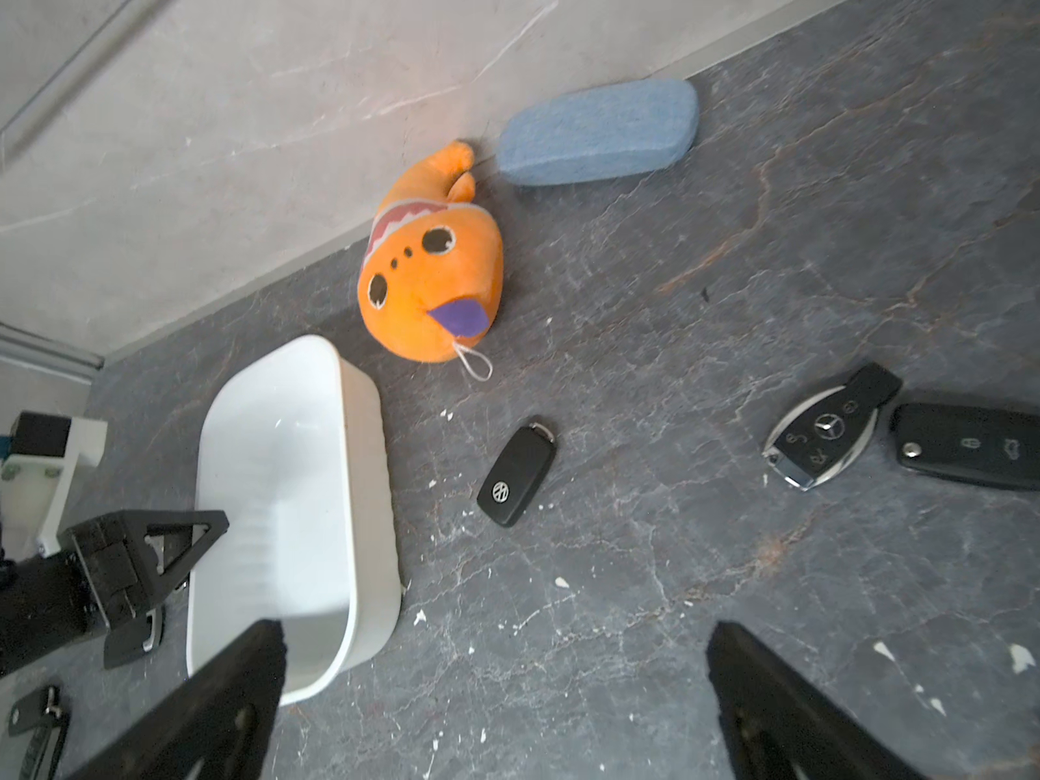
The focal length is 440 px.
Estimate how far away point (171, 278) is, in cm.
55.7
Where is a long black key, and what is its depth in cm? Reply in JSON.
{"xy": [988, 446], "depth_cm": 20.1}
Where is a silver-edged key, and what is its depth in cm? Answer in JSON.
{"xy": [824, 436], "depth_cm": 22.9}
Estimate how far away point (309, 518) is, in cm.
39.0
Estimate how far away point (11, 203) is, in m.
0.448
